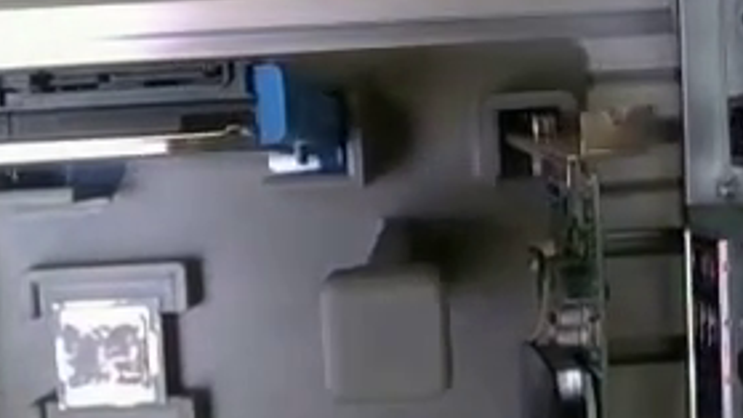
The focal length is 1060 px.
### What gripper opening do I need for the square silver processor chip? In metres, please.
0.036 m

